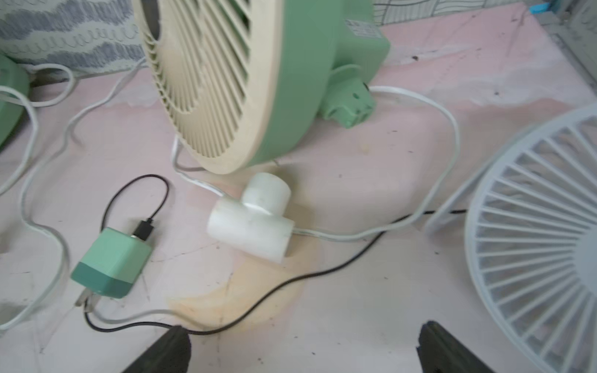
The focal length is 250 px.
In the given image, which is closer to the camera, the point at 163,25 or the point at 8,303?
the point at 163,25

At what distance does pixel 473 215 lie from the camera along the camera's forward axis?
0.142m

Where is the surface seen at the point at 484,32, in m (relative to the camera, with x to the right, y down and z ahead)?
(0.224, -0.173, 0.304)

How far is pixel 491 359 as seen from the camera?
0.156m

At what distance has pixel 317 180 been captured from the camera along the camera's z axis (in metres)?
0.238

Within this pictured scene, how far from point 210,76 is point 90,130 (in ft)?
0.915

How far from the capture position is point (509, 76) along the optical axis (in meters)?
0.266

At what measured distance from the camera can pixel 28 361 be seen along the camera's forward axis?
19.8cm

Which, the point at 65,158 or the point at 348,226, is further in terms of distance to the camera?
the point at 65,158

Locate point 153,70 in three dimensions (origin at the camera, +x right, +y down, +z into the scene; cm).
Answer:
(-13.2, -9.8, 23.2)

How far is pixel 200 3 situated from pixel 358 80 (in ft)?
0.408

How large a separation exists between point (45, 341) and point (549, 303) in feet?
1.173

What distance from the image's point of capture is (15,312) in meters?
0.221

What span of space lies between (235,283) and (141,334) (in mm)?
82

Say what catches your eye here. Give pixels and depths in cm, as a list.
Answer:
- white pipe tee (253, 215): 18.4 cm
- white fan (582, 254): 11.3 cm

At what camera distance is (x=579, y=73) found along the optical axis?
0.857ft

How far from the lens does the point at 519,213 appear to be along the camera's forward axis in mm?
130

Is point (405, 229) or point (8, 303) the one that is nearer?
point (405, 229)
